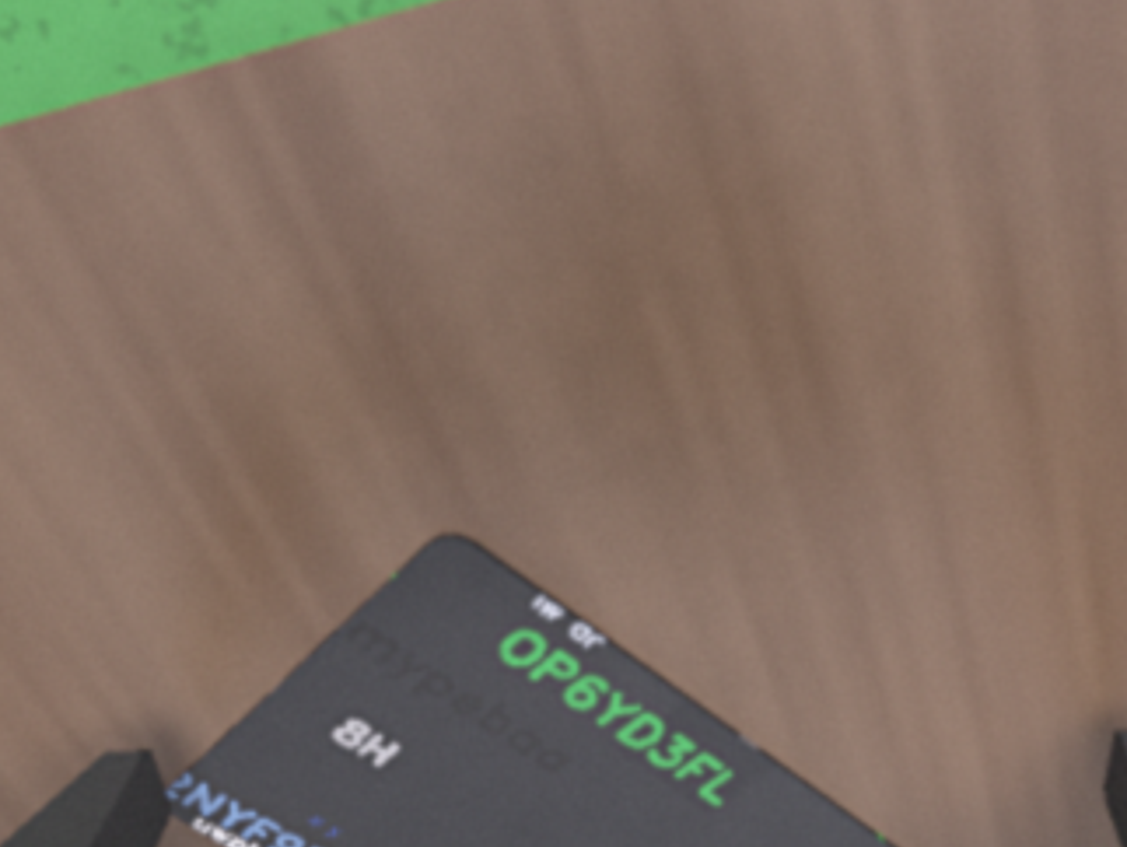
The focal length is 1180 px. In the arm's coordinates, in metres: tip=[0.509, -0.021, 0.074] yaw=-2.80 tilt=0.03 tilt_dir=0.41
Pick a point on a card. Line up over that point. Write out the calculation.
Card: at (575, 834)
Spot straight below the gripper: (638, 733)
Gap right in the image: about -0.008 m
Gap up in the image: about -0.016 m
Image right, in the arm's axes = (cos(yaw), sin(yaw)) = (cos(-2.80), sin(-2.80)) = (-0.942, -0.335)
Image up, in the arm's axes = (-sin(yaw), cos(yaw)) = (0.335, -0.942)
Move = gap right * image right + gap up * image up = -0.008 * (-0.942, -0.335) + (-0.016) * (0.335, -0.942) = (0.002, 0.018) m
New position = tip + move = (0.509, -0.021) + (0.002, 0.018) = (0.511, -0.003) m
Distance to move = sqrt(0.002^2 + 0.018^2) = 0.018 m
Lined up to begin with (within 0.02 m)? 0.018 < 0.02, so yes
